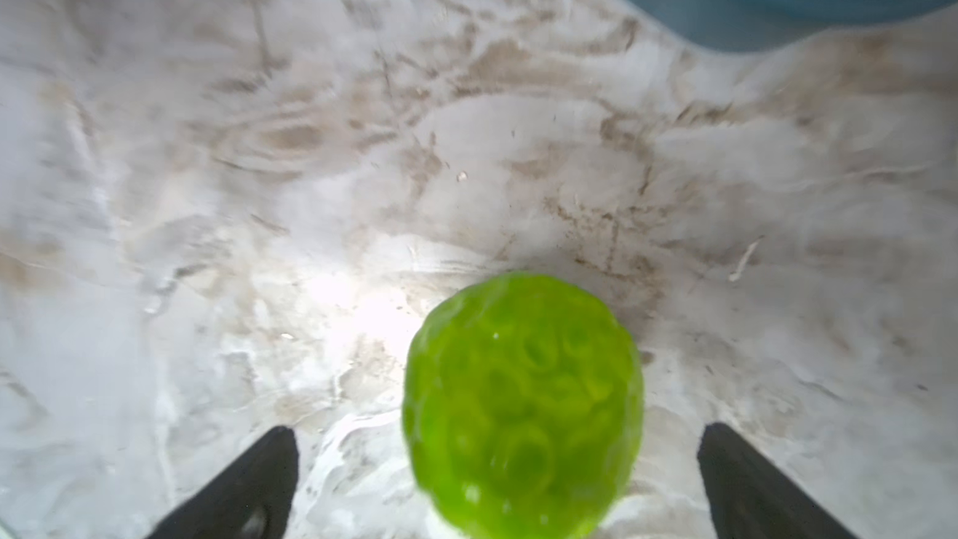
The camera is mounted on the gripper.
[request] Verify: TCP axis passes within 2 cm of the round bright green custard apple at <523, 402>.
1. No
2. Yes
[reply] 2. Yes
